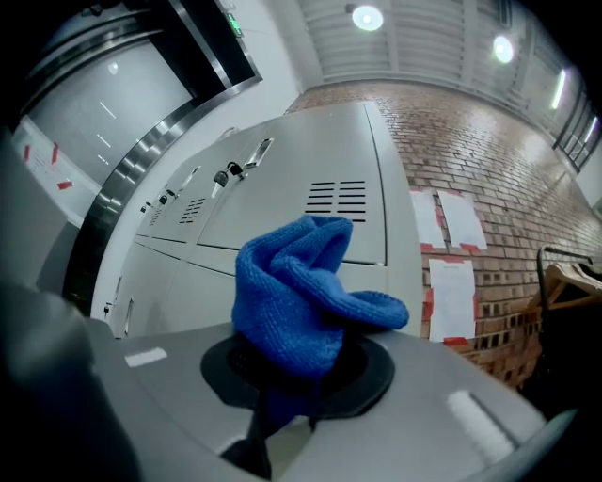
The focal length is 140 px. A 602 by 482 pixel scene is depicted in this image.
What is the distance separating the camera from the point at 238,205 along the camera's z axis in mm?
203

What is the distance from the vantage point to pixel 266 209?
17.9 cm

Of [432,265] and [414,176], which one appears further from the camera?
[414,176]

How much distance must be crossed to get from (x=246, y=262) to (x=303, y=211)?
105 millimetres

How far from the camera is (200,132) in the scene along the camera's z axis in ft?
2.223

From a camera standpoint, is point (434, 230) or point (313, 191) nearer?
point (313, 191)

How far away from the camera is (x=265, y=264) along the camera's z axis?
0.075 m

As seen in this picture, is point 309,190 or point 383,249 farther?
point 309,190

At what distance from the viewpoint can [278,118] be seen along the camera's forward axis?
362mm

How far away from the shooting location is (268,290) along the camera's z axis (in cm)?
5.8

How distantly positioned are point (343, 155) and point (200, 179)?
36.9 centimetres

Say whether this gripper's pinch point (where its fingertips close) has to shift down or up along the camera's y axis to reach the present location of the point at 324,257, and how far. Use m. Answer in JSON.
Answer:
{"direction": "up", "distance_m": 0.042}

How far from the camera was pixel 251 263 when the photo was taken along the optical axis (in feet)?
0.227

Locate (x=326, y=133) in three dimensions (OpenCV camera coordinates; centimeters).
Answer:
(4.7, -20.3, 22.8)

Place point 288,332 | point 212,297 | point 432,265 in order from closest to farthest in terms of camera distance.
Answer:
1. point 288,332
2. point 212,297
3. point 432,265

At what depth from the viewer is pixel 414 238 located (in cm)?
10.8

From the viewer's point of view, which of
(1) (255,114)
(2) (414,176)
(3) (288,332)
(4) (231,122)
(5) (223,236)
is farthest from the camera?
(1) (255,114)

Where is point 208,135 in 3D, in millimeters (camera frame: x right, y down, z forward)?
(-634, -717, 726)

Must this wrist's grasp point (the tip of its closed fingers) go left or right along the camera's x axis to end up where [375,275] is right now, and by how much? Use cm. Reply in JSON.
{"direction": "right", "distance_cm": 6.7}

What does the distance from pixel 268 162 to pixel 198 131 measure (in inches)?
37.14

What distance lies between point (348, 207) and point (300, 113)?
38.4 cm

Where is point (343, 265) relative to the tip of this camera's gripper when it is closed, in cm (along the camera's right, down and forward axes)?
(4.3, -3.2, 1.2)

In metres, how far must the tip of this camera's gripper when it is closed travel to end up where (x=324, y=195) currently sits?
0.124

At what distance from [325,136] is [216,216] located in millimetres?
238

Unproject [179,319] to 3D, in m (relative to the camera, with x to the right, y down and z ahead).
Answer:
(-0.169, 0.108, 0.145)

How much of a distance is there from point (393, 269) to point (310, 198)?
0.116 metres

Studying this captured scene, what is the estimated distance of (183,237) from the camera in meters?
0.221
